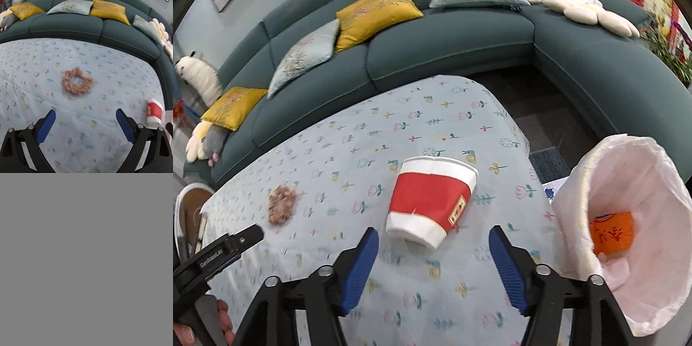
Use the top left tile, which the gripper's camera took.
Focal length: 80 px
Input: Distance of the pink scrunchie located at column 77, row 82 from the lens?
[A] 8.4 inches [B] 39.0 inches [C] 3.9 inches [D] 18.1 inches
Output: [A] 8.4 inches
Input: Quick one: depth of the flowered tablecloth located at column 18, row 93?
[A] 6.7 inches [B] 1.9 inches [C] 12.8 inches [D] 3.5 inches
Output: [A] 6.7 inches
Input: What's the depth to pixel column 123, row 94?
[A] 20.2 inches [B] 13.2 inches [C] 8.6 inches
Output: [C] 8.6 inches
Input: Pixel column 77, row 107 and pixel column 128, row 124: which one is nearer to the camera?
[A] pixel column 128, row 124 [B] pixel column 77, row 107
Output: [A] pixel column 128, row 124
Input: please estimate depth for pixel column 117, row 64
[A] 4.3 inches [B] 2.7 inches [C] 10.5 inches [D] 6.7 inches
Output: [C] 10.5 inches
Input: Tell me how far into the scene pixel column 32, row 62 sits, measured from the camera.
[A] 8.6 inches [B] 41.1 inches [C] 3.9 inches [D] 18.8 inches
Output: [A] 8.6 inches
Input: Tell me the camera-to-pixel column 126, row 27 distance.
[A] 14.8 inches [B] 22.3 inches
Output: [B] 22.3 inches
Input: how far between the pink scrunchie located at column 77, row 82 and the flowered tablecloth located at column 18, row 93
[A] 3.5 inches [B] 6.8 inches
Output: [B] 6.8 inches
